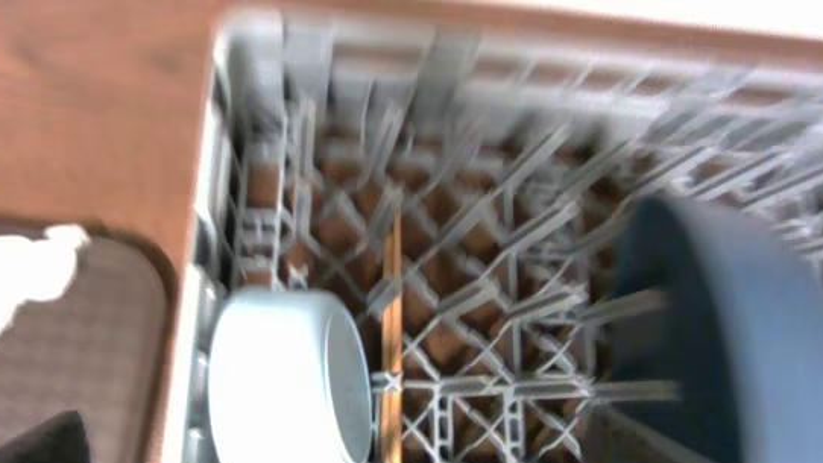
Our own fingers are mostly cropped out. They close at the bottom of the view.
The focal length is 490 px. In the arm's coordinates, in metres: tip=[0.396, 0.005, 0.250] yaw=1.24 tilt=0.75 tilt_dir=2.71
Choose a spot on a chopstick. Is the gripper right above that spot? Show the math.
Chopstick: pixel (389, 365)
Spot straight below the gripper: (313, 439)
Offset right in the picture ≈ 0.051 m
Offset up in the picture ≈ 0.045 m
Picture right, in the arm's axes = (cos(yaw), sin(yaw)) = (cos(1.24), sin(1.24)) = (0.325, 0.946)
Picture up, in the arm's axes = (-sin(yaw), cos(yaw)) = (-0.946, 0.325)
Move = offset right × picture right + offset up × picture up = 0.051 × (0.325, 0.946) + 0.045 × (-0.946, 0.325) = (-0.026, 0.063) m
Goal = tip + move = (0.396, 0.005) + (-0.026, 0.063) = (0.370, 0.068) m
Distance to move = √((-0.026)² + 0.063²) = 0.068 m
Lined up (within 0.02 m)? 0.068 ≥ 0.02, so no
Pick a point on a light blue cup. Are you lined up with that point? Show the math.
Light blue cup: pixel (284, 403)
Spot straight below the gripper: (313, 439)
Offset right in the picture ≈ -0.014 m
Offset up in the picture ≈ 0.015 m
Picture right, in the arm's axes = (cos(yaw), sin(yaw)) = (cos(1.24), sin(1.24)) = (0.325, 0.946)
Picture up, in the arm's axes = (-sin(yaw), cos(yaw)) = (-0.946, 0.325)
Move = offset right × picture right + offset up × picture up = -0.014 × (0.325, 0.946) + 0.015 × (-0.946, 0.325) = (-0.019, -0.008) m
Goal = tip + move = (0.396, 0.005) + (-0.019, -0.008) = (0.377, -0.003) m
Distance to move = √((-0.019)² + (-0.008)²) = 0.021 m
Lined up (within 0.02 m)? 0.021 ≥ 0.02, so no
